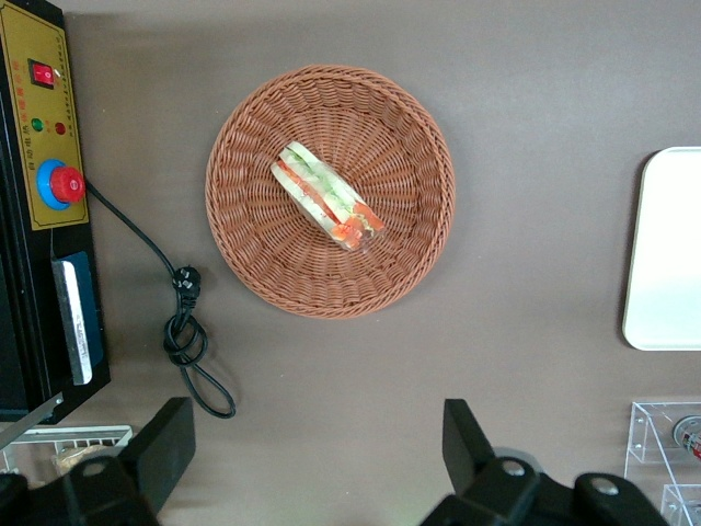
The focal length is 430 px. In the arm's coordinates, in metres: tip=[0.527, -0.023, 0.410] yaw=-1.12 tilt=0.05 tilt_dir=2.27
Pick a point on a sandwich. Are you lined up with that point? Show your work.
Sandwich: pixel (326, 197)
Spot straight below the gripper: (356, 254)
Offset right in the image ~ -0.026 m
Offset up in the image ~ 0.075 m
Image right, in the arm's axes = (cos(yaw), sin(yaw)) = (cos(-1.12), sin(-1.12)) = (0.436, -0.900)
Image up, in the arm's axes = (-sin(yaw), cos(yaw)) = (0.900, 0.436)
Move = offset right * image right + offset up * image up = -0.026 * (0.436, -0.900) + 0.075 * (0.900, 0.436) = (0.056, 0.056) m
New position = tip + move = (0.527, -0.023) + (0.056, 0.056) = (0.583, 0.033) m
Length of the move = sqrt(0.056**2 + 0.056**2) = 0.079 m
Lined up (within 0.02 m)? 0.079 >= 0.02, so no
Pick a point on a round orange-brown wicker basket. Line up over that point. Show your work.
Round orange-brown wicker basket: pixel (405, 219)
Spot straight below the gripper: (356, 254)
Offset right in the image ~ 0.063 m
Offset up in the image ~ 0.045 m
Image right, in the arm's axes = (cos(yaw), sin(yaw)) = (cos(-1.12), sin(-1.12)) = (0.436, -0.900)
Image up, in the arm's axes = (-sin(yaw), cos(yaw)) = (0.900, 0.436)
Move = offset right * image right + offset up * image up = 0.063 * (0.436, -0.900) + 0.045 * (0.900, 0.436) = (0.068, -0.037) m
New position = tip + move = (0.527, -0.023) + (0.068, -0.037) = (0.595, -0.060) m
Length of the move = sqrt(0.068**2 + (-0.037)**2) = 0.077 m
Lined up already (within 0.02 m)? 0.077 >= 0.02, so no
